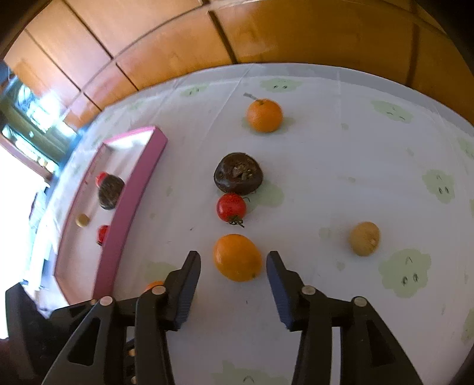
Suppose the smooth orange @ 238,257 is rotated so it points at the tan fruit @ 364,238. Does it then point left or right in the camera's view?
right
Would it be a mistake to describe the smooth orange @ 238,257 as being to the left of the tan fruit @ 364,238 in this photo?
no
